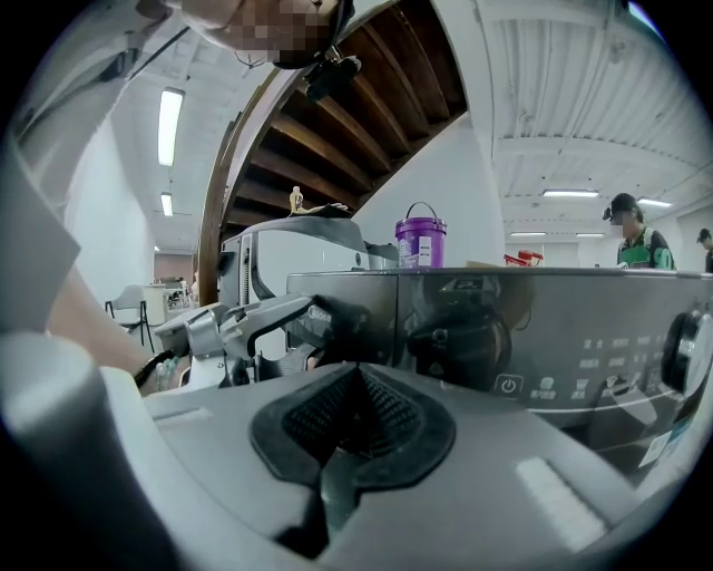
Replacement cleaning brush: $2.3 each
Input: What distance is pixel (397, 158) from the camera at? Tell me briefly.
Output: Pixel (397, 158) sits about 150.4 centimetres away.
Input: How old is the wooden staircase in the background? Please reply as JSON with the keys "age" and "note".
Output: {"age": null, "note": "The photo can't show how old the staircase is."}
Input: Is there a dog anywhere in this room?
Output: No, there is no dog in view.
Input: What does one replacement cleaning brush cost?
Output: One replacement cleaning brush costs $2.3.
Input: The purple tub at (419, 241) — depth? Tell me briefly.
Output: Estimated at 46.5 centimetres.
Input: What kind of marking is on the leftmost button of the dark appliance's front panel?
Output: It has a power symbol, a broken circle with a short vertical line, inside a rounded square outline.
